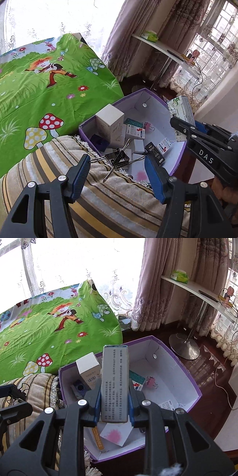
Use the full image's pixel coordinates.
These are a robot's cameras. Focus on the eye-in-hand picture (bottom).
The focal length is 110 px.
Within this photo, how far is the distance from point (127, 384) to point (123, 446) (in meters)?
0.247

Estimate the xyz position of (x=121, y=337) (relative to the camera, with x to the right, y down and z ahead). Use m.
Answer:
(0.009, -0.062, 0.350)

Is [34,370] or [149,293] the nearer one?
[34,370]

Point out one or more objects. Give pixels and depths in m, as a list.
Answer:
- metal stand (185, 348): 1.141 m
- pink blot (116, 435): 0.234 m
- green packet (180, 276): 0.607 m
- pink binder clip (151, 381): 0.341 m

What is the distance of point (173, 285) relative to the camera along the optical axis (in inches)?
33.51

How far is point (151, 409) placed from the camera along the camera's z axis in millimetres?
72

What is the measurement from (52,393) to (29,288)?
815mm

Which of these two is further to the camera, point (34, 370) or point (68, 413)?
point (34, 370)

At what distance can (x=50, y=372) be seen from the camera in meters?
0.262

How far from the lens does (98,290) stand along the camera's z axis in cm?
79.0

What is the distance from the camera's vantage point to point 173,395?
0.332 m

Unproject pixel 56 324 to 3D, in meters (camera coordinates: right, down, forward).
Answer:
(-0.248, -0.129, 0.390)

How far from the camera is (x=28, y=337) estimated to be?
342mm

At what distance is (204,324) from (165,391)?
1.313 m

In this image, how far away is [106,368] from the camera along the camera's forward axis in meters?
0.100

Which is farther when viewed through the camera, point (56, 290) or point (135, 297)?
point (135, 297)

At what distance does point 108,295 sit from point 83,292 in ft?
1.438

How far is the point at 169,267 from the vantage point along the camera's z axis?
64.9 cm
